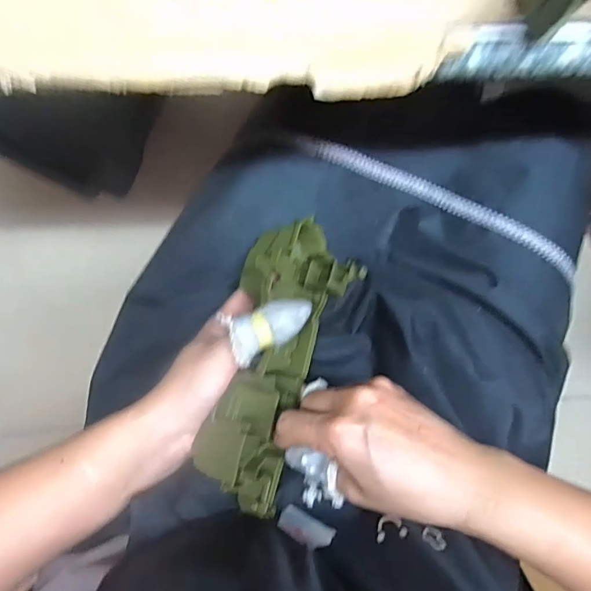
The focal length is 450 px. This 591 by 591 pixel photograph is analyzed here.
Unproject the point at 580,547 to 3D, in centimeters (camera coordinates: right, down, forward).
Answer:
(13.5, 11.9, 21.4)

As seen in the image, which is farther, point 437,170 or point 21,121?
point 21,121

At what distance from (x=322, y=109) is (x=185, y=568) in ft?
1.078

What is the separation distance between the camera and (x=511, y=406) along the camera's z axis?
33.6 centimetres

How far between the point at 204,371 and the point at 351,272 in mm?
119

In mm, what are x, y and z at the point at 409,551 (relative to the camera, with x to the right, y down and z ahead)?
(60, 134, 238)

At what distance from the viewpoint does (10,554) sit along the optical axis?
9.40 inches

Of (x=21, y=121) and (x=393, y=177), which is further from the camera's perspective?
(x=21, y=121)

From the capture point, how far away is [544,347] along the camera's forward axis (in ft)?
1.122

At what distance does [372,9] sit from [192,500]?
0.906 feet

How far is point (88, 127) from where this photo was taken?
0.819 metres

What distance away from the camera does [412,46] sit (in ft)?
0.649

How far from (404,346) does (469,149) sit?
16.2cm

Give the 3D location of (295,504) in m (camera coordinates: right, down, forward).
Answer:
(0.000, 0.130, 0.281)

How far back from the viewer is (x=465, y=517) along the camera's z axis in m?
0.224

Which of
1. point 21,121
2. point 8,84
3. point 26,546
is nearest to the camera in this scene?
point 8,84

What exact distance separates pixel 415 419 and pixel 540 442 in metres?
0.167

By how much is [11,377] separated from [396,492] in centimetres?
85.1

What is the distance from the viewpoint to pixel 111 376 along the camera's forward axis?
0.363m

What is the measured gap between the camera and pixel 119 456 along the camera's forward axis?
0.843ft

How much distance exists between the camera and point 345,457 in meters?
0.235

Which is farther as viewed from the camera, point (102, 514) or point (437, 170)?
point (437, 170)

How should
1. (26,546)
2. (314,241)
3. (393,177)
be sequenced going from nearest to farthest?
(26,546)
(314,241)
(393,177)
